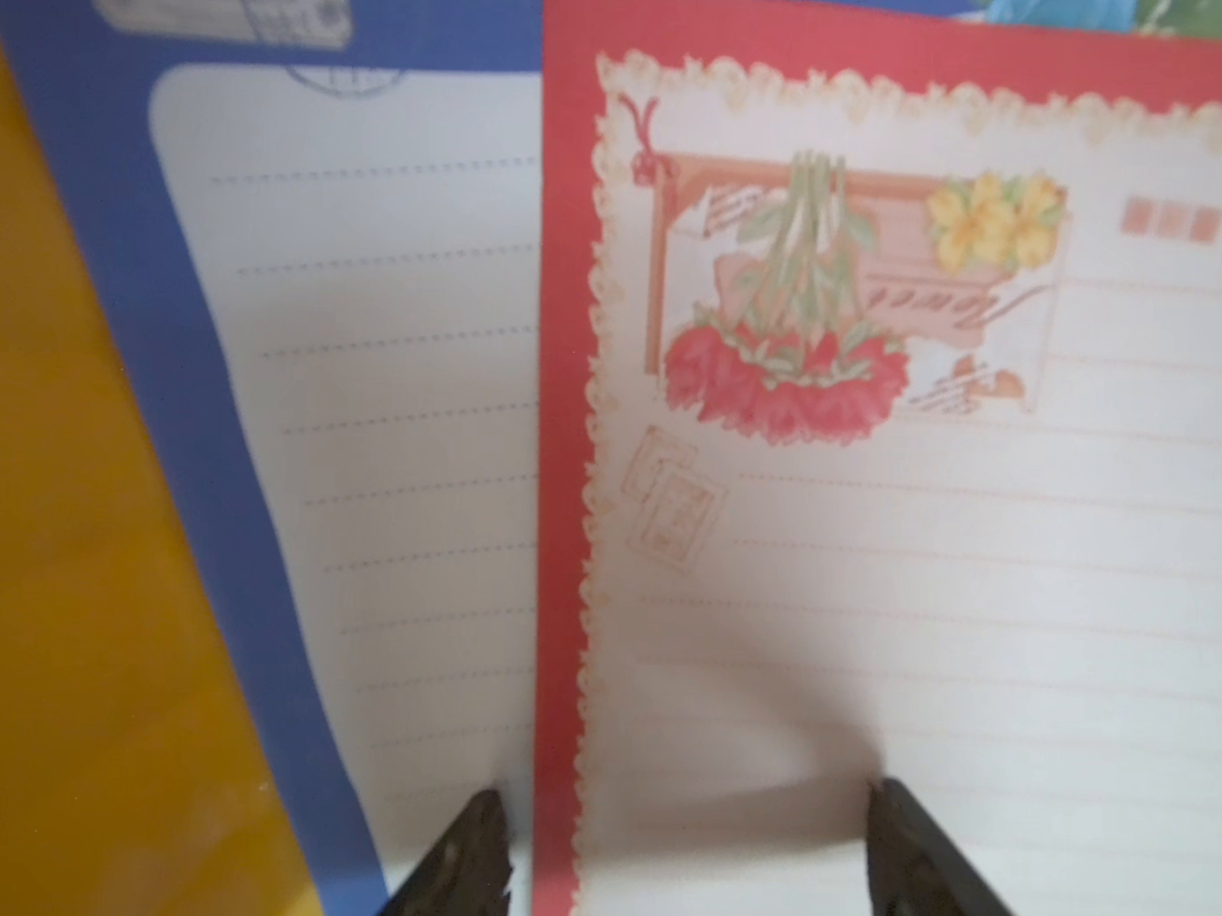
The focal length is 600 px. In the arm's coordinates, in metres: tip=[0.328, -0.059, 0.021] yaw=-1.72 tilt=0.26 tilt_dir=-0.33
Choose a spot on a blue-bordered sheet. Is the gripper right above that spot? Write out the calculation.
Blue-bordered sheet: at (368, 388)
Where the gripper would land: (689, 808)
Gap right in the image ≈ -0.042 m
Gap up in the image ≈ 0.062 m
Image right, in the arm's axes = (cos(yaw), sin(yaw)) = (cos(-1.72), sin(-1.72)) = (-0.149, -0.989)
Image up, in the arm's axes = (-sin(yaw), cos(yaw)) = (0.989, -0.149)
Move = gap right · image right + gap up · image up = -0.042 · (-0.149, -0.989) + 0.062 · (0.989, -0.149) = (0.068, 0.032) m
Target = tip + move = (0.328, -0.059) + (0.068, 0.032) = (0.396, -0.027) m
Length of the move = √(0.068² + 0.032²) = 0.075 m
Lined up (within 0.02 m)? 0.075 ≥ 0.02, so no
